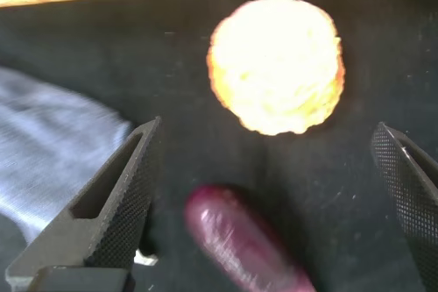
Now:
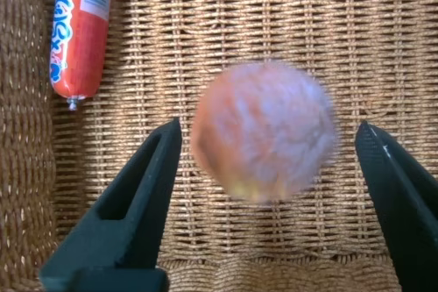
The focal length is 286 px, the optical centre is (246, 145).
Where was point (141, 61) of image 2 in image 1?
out of view
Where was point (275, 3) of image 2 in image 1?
out of view
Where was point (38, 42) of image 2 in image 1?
out of view
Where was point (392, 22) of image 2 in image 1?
out of view
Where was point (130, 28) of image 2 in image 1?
out of view
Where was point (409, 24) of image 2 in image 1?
out of view
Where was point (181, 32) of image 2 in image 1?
out of view
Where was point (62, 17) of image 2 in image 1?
out of view
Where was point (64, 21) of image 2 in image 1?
out of view
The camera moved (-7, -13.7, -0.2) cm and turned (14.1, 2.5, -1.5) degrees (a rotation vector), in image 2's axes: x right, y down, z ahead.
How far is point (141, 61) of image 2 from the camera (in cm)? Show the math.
Same point in image 1: out of view, so can't triangulate
Depth by eye ≈ 19.0 cm
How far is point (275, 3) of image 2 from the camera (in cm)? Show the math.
Same point in image 1: out of view, so can't triangulate
Depth by eye ≈ 18.8 cm
